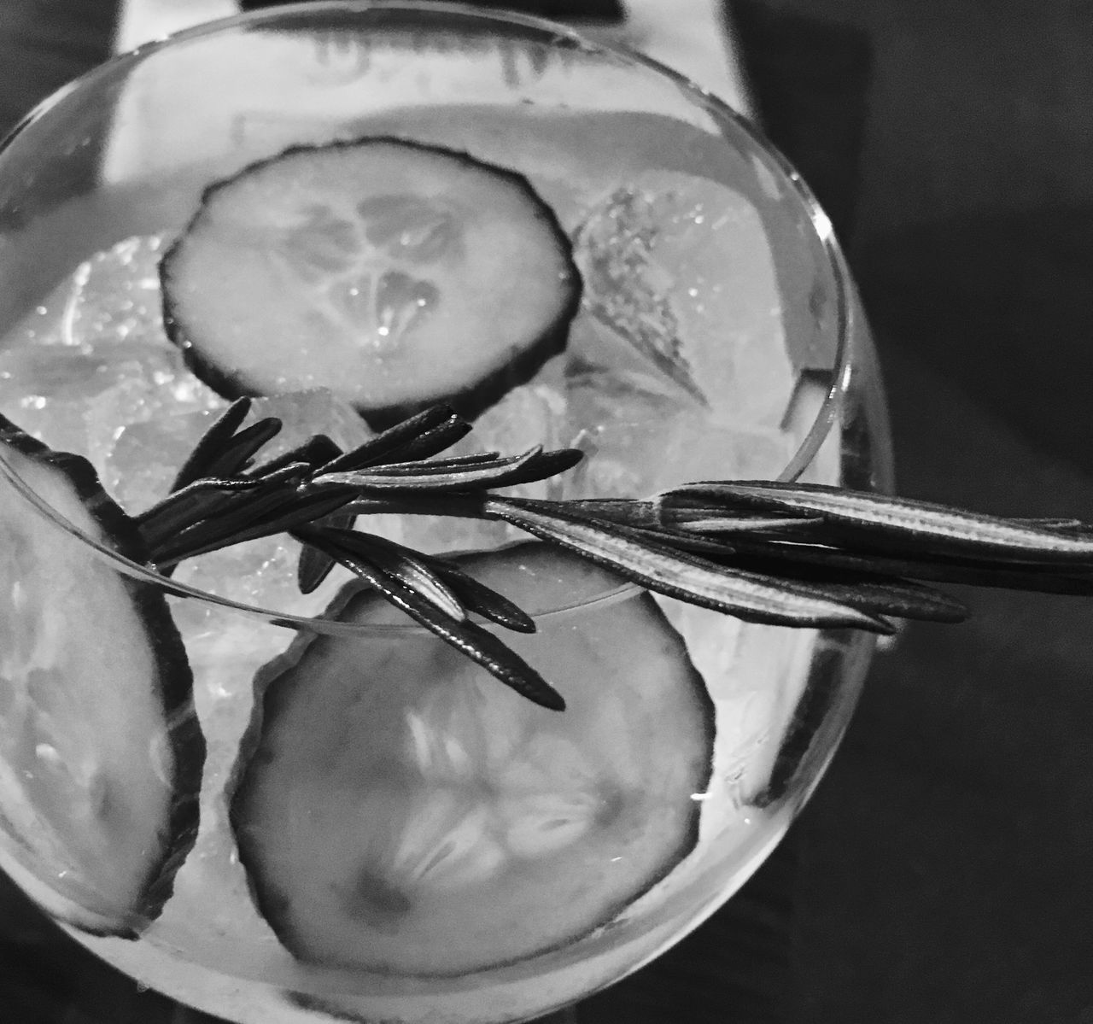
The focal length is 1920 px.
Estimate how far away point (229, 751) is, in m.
0.159
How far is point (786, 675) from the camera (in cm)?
18.3
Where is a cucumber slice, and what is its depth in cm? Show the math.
Position in the image: (469, 780)
Edges: (246, 864), (705, 694)
Span in pixels = √((705 − 246)² + (864 − 694)²) = 489 px
Physical span ≈ 4.1 cm
Depth = focal length × physical span ÷ span in pixels = 1920 × 4.1 ÷ 489 = 16.1 cm
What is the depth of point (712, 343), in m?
0.240
